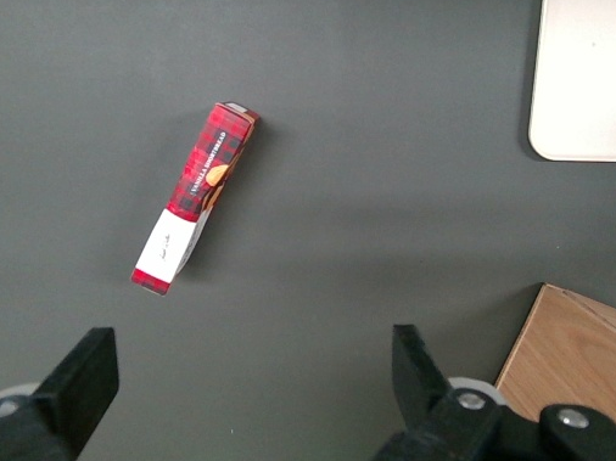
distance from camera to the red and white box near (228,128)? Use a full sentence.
Along the camera's viewing axis, the red and white box near (228,128) is 0.468 meters out.
